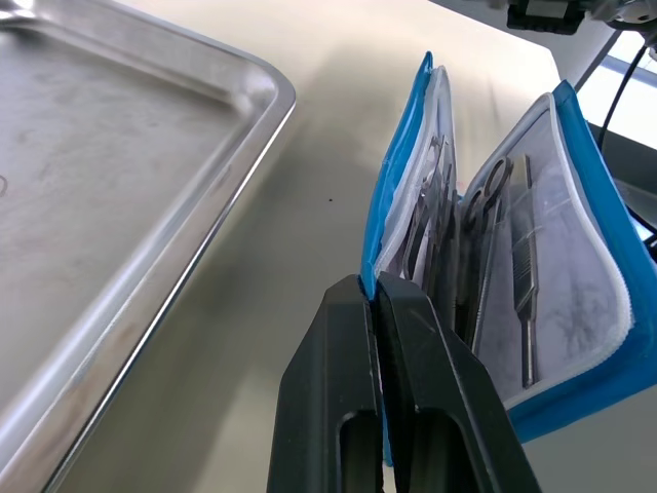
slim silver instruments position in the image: (493, 237)
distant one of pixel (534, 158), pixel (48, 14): pixel (48, 14)
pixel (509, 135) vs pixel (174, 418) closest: pixel (174, 418)
